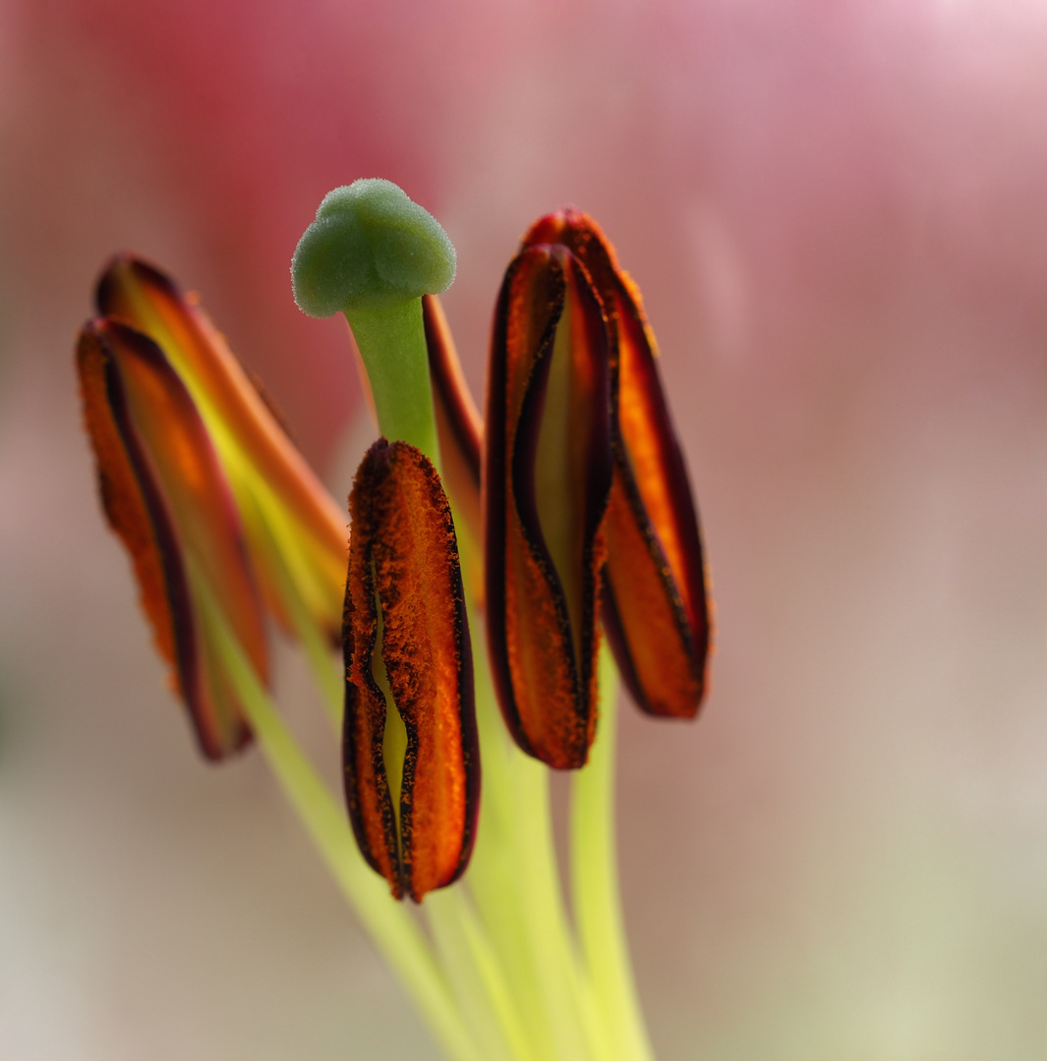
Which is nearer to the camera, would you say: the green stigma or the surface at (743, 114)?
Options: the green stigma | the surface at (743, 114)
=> the green stigma
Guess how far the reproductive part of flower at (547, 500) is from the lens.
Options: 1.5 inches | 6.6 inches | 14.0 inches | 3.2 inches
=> 3.2 inches
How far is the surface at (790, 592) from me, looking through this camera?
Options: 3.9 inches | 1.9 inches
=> 3.9 inches
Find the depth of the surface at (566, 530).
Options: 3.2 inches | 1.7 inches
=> 3.2 inches
